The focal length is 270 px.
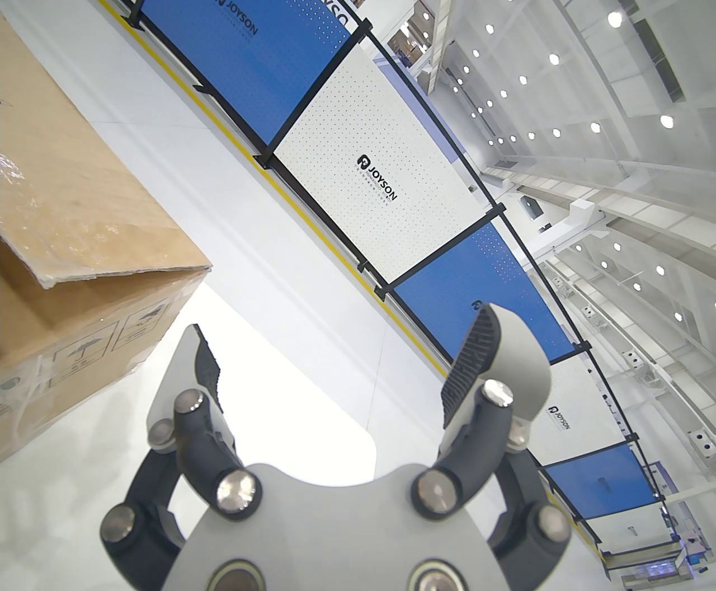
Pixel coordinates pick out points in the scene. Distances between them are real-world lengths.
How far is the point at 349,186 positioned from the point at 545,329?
2007mm

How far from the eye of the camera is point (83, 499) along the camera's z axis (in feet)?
0.64

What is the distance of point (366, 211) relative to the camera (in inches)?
76.35

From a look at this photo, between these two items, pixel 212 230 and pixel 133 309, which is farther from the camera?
pixel 212 230

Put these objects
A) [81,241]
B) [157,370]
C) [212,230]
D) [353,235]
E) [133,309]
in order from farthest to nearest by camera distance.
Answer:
[353,235] → [212,230] → [157,370] → [133,309] → [81,241]

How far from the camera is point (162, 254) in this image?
0.16m

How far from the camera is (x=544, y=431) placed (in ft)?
8.99

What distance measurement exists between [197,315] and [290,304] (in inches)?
45.78

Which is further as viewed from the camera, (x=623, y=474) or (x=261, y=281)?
(x=623, y=474)

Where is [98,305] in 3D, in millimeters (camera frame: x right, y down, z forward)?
(-130, 4, 136)

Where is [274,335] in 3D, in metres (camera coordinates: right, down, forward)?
(-0.355, 0.184, 1.289)

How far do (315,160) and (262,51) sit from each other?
748 mm

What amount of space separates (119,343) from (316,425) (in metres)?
0.28

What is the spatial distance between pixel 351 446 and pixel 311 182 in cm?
187.7

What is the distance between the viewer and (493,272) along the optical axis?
2142 millimetres

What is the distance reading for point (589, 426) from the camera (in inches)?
100.95

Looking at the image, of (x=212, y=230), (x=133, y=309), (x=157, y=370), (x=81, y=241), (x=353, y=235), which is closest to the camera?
(x=81, y=241)

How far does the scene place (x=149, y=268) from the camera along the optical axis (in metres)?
0.14

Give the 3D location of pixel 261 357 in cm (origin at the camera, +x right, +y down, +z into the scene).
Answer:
(-12.1, 8.4, 37.6)

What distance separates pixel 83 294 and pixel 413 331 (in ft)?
8.28

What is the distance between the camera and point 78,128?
16.9 centimetres

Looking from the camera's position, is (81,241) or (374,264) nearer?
(81,241)

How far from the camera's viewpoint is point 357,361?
5.427ft
